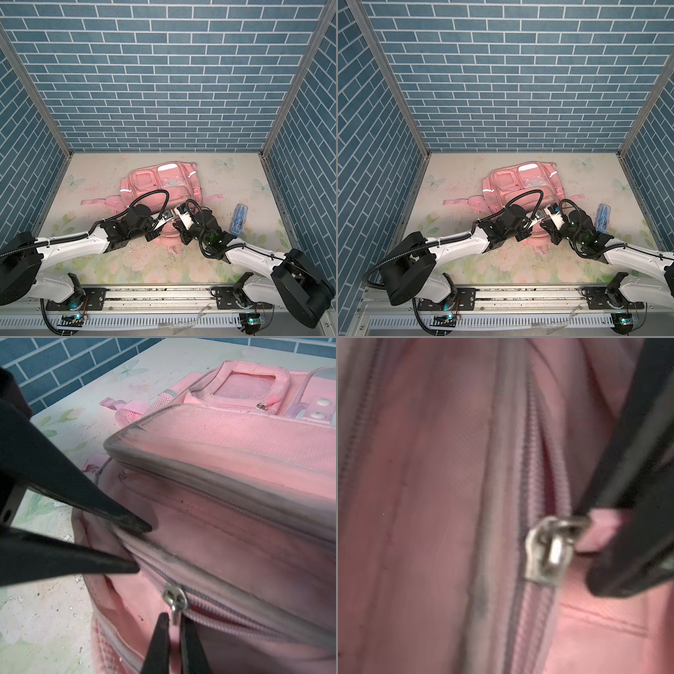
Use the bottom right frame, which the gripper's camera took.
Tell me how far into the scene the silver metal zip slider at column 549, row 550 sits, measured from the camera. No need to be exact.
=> It's 100 mm away.
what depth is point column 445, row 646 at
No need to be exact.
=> The camera is 98 mm from point column 445, row 646.
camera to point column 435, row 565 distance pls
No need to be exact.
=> I'd say 103 mm.
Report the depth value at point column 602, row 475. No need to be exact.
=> Depth: 89 mm.
